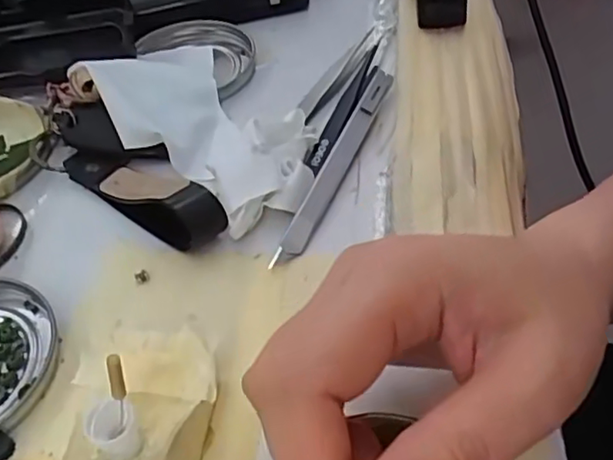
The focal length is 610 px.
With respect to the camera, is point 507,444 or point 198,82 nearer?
point 507,444

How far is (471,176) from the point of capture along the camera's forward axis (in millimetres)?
296

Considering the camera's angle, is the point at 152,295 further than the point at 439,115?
No

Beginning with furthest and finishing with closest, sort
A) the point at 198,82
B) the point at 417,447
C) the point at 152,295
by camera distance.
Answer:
the point at 198,82 → the point at 152,295 → the point at 417,447

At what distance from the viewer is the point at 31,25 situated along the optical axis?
0.383m

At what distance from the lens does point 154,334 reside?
0.714 ft

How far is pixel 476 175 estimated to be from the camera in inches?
11.67

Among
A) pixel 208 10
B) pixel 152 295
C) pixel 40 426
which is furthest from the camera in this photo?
pixel 208 10

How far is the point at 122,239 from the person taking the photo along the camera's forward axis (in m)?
0.294

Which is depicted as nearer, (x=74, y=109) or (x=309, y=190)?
(x=309, y=190)

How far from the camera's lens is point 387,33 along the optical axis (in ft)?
1.256

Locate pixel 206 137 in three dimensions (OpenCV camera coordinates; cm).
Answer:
(-5.2, -4.9, 32.4)

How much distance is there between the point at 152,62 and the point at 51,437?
21.6cm

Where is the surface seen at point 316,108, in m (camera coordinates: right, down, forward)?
(0.006, -0.068, 0.339)

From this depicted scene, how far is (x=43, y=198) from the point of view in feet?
1.037

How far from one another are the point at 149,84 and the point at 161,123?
0.036 meters

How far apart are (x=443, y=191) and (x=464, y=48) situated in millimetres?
121

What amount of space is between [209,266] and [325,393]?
0.460 ft

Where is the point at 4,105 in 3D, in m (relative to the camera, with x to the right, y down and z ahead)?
(-0.173, -0.071, 0.356)

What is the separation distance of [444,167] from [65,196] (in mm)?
191

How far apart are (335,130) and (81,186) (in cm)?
13.3

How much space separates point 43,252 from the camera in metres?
0.294

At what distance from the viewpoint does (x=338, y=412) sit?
14.8 cm
